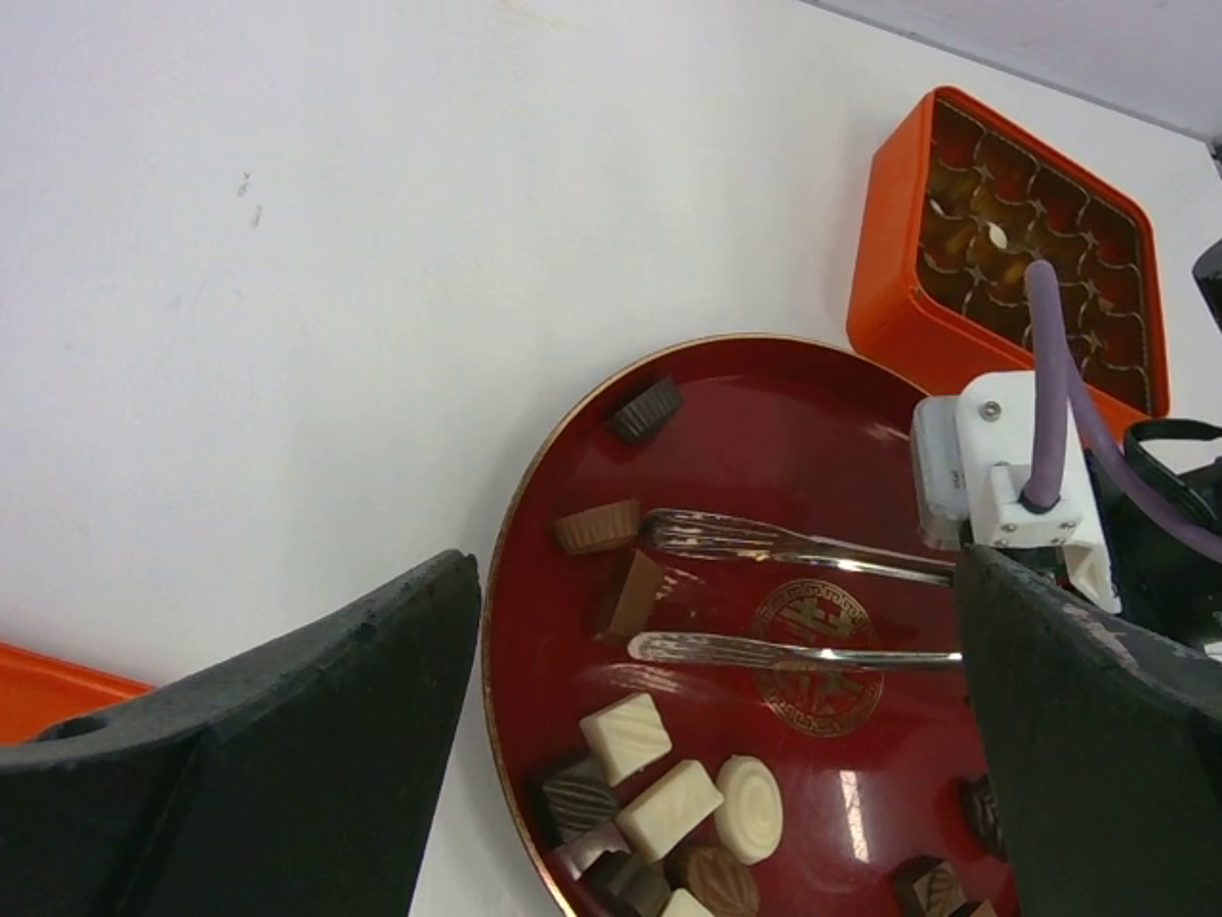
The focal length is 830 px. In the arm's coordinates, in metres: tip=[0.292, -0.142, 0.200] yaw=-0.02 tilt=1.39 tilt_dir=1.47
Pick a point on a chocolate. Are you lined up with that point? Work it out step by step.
Chocolate: at (709, 874)
Spot straight below the gripper: (509, 726)
Offset right in the picture ≈ 0.078 m
Offset up in the picture ≈ -0.045 m
Picture right, in the arm's axes = (cos(yaw), sin(yaw)) = (cos(-0.02), sin(-0.02)) = (1.000, -0.020)
Picture up, in the arm's axes = (-sin(yaw), cos(yaw)) = (0.020, 1.000)
Move = offset right · picture right + offset up · picture up = 0.078 · (1.000, -0.020) + (-0.045) · (0.020, 1.000) = (0.077, -0.047) m
Goal = tip + move = (0.292, -0.142) + (0.077, -0.047) = (0.369, -0.189) m
Length of the move = √(0.077² + (-0.047)²) = 0.090 m
Lined up (within 0.02 m)? 0.090 ≥ 0.02, so no
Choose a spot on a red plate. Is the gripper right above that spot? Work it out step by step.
Red plate: at (781, 447)
Spot straight below the gripper: (509, 726)
Offset right in the picture ≈ 0.118 m
Offset up in the picture ≈ 0.142 m
Picture right, in the arm's axes = (cos(yaw), sin(yaw)) = (cos(-0.02), sin(-0.02)) = (1.000, -0.020)
Picture up, in the arm's axes = (-sin(yaw), cos(yaw)) = (0.020, 1.000)
Move = offset right · picture right + offset up · picture up = 0.118 · (1.000, -0.020) + 0.142 · (0.020, 1.000) = (0.121, 0.140) m
Goal = tip + move = (0.292, -0.142) + (0.121, 0.140) = (0.413, -0.002) m
Length of the move = √(0.121² + 0.140²) = 0.185 m
Lined up (within 0.02 m)? 0.185 ≥ 0.02, so no
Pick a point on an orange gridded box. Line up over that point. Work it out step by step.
Orange gridded box: at (972, 190)
Spot straight below the gripper: (509, 726)
Offset right in the picture ≈ 0.236 m
Offset up in the picture ≈ 0.329 m
Picture right, in the arm's axes = (cos(yaw), sin(yaw)) = (cos(-0.02), sin(-0.02)) = (1.000, -0.020)
Picture up, in the arm's axes = (-sin(yaw), cos(yaw)) = (0.020, 1.000)
Move = offset right · picture right + offset up · picture up = 0.236 · (1.000, -0.020) + 0.329 · (0.020, 1.000) = (0.243, 0.324) m
Goal = tip + move = (0.292, -0.142) + (0.243, 0.324) = (0.535, 0.182) m
Length of the move = √(0.243² + 0.324²) = 0.405 m
Lined up to begin with (within 0.02 m)? 0.405 ≥ 0.02, so no
